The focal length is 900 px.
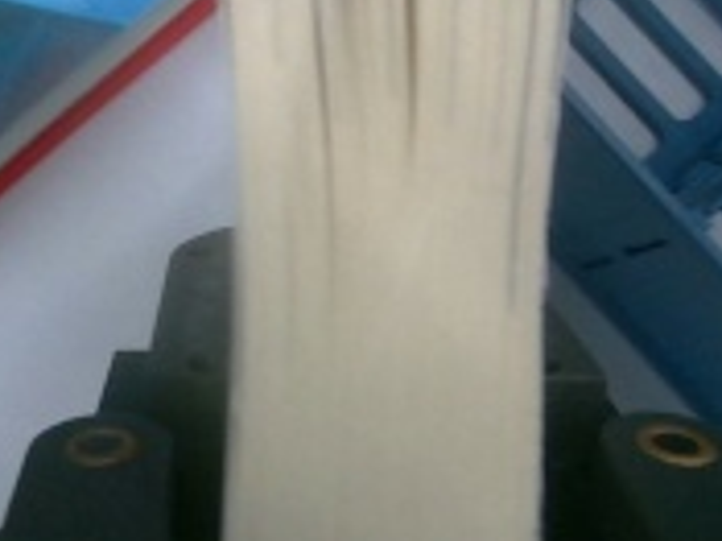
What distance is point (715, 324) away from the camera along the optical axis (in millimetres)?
263

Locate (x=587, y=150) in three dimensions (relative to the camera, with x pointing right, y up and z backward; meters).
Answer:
(0.059, 0.032, -0.247)

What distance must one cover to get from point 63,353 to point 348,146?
25.1cm

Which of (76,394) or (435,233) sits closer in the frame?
(435,233)

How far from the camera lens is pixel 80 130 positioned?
30.7 cm

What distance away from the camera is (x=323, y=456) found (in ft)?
0.237

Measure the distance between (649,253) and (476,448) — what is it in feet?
0.665

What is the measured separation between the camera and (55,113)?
0.886 feet

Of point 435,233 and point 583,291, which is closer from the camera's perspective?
point 435,233

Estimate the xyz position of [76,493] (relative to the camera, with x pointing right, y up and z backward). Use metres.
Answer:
(-0.021, -0.016, -0.065)

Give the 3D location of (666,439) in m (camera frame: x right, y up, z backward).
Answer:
(0.025, -0.014, -0.078)

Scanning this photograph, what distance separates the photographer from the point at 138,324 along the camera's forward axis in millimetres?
304

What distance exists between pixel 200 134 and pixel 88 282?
0.065m

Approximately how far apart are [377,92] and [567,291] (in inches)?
10.17

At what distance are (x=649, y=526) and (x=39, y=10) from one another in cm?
25.1

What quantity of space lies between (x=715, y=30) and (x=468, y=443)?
0.307 m

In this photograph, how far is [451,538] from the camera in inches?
2.85

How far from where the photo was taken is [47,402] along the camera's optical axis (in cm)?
29.9

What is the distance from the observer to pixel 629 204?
0.251 metres

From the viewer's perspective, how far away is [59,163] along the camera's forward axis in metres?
0.305
